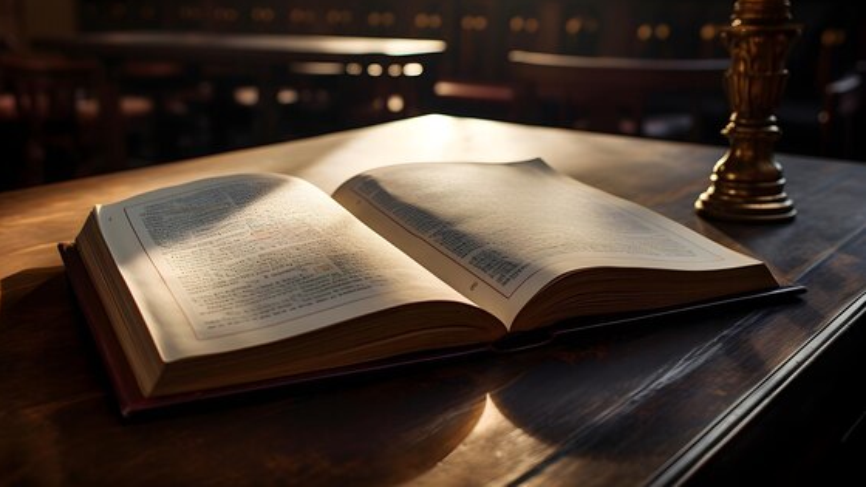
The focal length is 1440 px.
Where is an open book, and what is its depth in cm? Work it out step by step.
Pixel: (371, 271)
Endpoints: (81, 289), (761, 265)
Size in the image = √((761 - 81)² + (289 - 265)²) = 680 px
Actual size ≈ 37.0 cm
Depth = focal length × actual size / size in the image = 1440 × 37.0 / 680 = 78.4 cm
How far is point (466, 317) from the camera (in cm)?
74.8
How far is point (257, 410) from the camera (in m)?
0.71
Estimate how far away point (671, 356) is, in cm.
75.7
